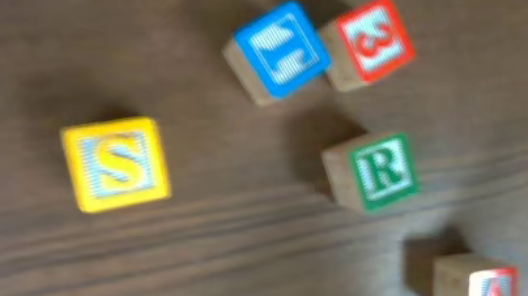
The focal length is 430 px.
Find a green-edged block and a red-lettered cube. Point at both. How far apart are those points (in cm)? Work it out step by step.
Green-edged block: pixel (382, 159), depth ≈ 19.3 cm
Red-lettered cube: pixel (363, 35), depth ≈ 18.6 cm
Gap in the image plane ≈ 5.5 cm
Depth gap = 19.3 - 18.6 = 0.7 cm
Straight-line distance = √(gap in the image plane² + depth gap²) = √(5.5² + 0.7²) = 5.5 cm
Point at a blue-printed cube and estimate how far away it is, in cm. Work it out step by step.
Pixel: (275, 52)
Opposite edges: (256, 21), (298, 89)
Span in pixels = √((298 - 256)² + (89 - 21)²) = 80 px
Physical span ≈ 3.2 cm
Distance = focal length × physical span / span in pixels = 430 × 3.2 / 80 = 17.2 cm
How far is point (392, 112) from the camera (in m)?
0.23
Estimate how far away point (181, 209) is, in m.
0.19
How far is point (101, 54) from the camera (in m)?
0.18
